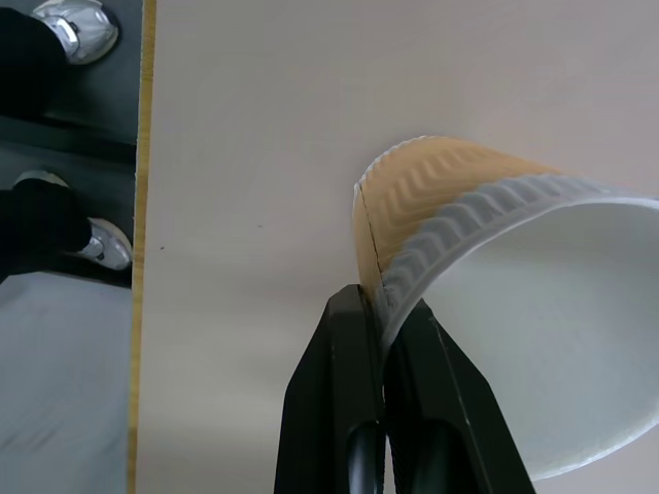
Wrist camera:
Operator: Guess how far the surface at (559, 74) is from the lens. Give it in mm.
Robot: 150
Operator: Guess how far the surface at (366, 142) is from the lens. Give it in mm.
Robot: 156
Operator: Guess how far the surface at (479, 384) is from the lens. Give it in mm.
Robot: 63
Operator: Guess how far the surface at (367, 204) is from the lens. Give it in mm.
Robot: 121
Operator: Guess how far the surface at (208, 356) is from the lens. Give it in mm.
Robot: 209
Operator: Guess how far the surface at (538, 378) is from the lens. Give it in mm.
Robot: 106
